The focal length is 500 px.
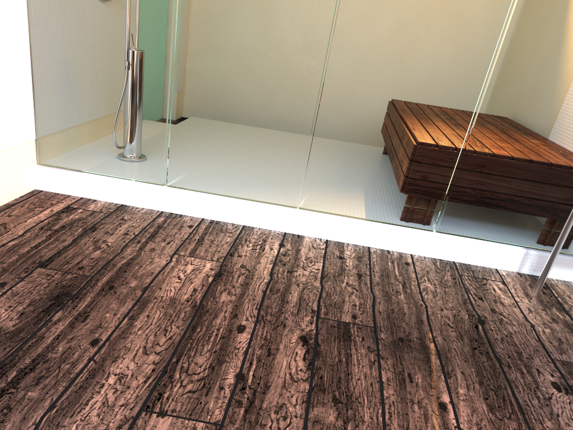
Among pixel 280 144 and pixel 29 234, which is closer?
pixel 29 234

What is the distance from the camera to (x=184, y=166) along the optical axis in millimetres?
2442

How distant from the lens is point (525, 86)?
2112mm

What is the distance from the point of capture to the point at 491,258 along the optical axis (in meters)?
2.44

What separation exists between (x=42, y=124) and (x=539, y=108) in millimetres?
2309

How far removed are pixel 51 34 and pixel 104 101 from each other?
36 cm

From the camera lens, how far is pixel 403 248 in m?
2.47

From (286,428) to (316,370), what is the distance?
0.26 meters

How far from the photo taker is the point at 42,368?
1376mm

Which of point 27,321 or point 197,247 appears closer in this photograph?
point 27,321

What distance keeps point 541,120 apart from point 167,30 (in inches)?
66.5

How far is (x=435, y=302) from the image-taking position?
6.73ft

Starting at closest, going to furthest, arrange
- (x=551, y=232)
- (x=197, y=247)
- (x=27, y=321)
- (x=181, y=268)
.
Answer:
(x=27, y=321) → (x=181, y=268) → (x=197, y=247) → (x=551, y=232)

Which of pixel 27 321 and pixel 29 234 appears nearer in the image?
pixel 27 321

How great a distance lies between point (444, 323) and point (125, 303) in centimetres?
118

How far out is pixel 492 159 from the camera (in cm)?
225

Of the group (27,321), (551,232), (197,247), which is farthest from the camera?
(551,232)

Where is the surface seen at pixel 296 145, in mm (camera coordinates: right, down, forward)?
(46, -419, 2333)

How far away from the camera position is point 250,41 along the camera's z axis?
7.14 feet

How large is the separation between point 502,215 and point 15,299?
6.82 ft

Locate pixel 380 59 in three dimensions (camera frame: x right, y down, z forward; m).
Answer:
(0.40, -0.76, 2.14)

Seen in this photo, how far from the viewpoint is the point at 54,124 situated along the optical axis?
7.97 ft

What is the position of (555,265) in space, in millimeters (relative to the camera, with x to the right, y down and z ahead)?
(1312, 150, 2414)
